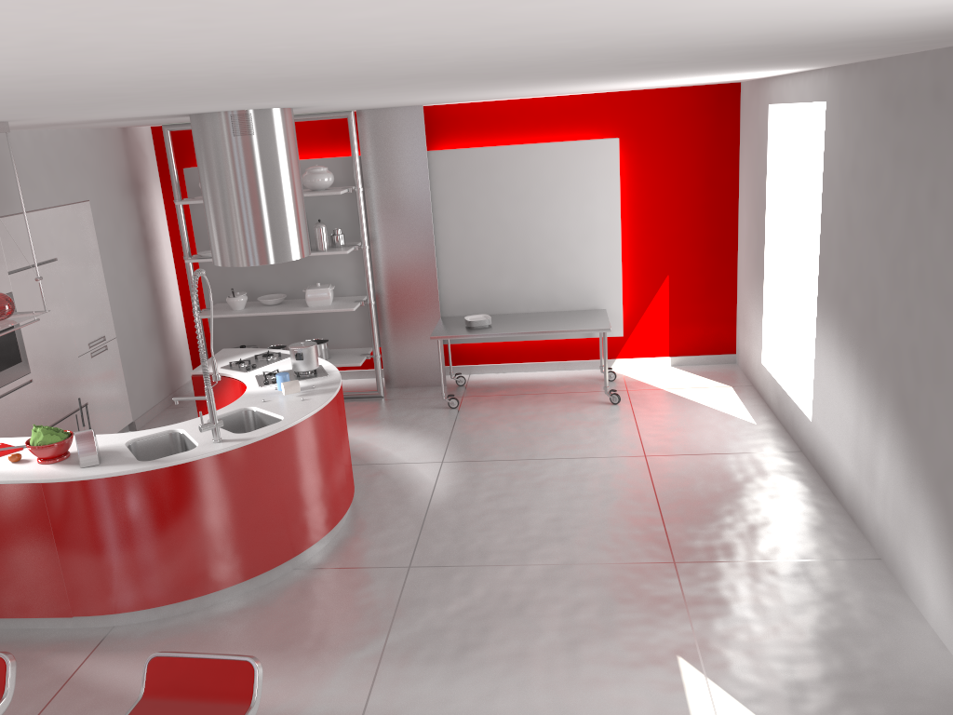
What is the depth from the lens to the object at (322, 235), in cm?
725.6
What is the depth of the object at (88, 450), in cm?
426.4
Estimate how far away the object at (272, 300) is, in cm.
770.8
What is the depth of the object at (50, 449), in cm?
436.0
